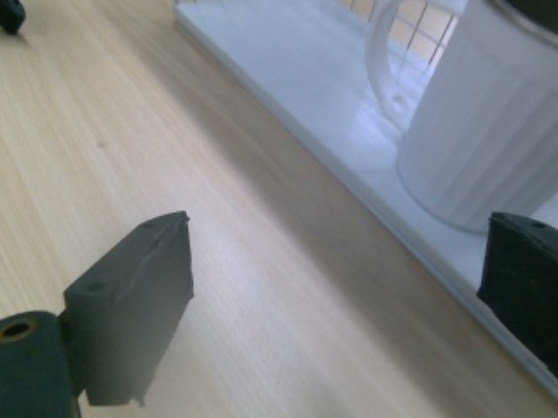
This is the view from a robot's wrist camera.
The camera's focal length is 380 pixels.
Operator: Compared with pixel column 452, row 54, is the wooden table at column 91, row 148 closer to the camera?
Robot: Nope.
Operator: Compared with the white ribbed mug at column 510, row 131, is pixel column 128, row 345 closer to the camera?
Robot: Yep.
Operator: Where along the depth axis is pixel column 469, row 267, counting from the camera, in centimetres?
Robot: 18.1cm.
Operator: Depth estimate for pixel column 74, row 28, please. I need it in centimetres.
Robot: 29.5cm.
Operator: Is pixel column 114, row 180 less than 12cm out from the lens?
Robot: Nope.
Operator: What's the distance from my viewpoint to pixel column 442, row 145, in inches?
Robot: 6.8in.
